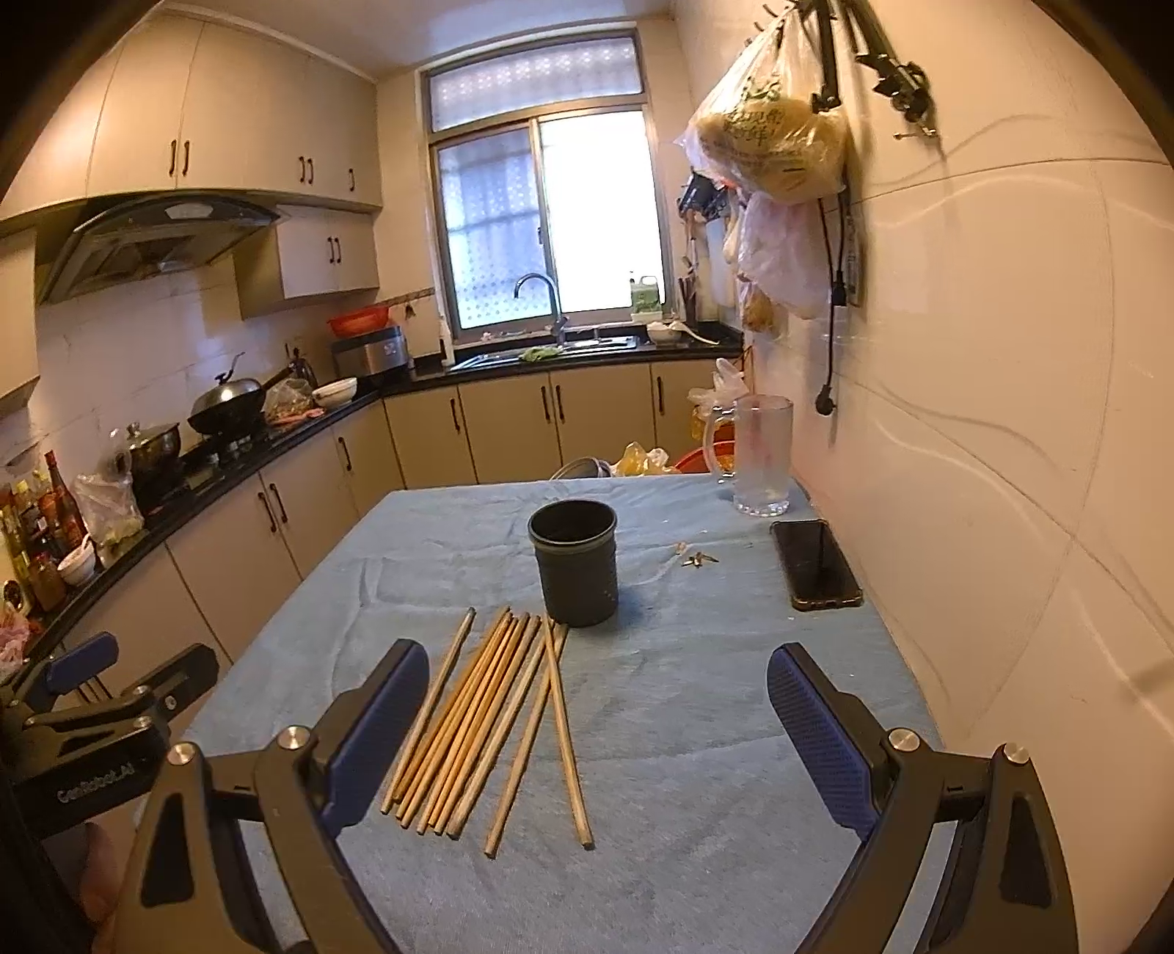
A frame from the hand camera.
To hide the red basket at pixel (373, 319), which half of the photo should you cover, the right or left?
A. right B. left
B.
If you listed the objects in the order a Hebrew reader scans a line, which comes last, the cup or the dark phone?
A. the cup B. the dark phone
A.
After rotating the image 360 degrees, does the dark phone appear to the left of the cup?
A. no B. yes
A.
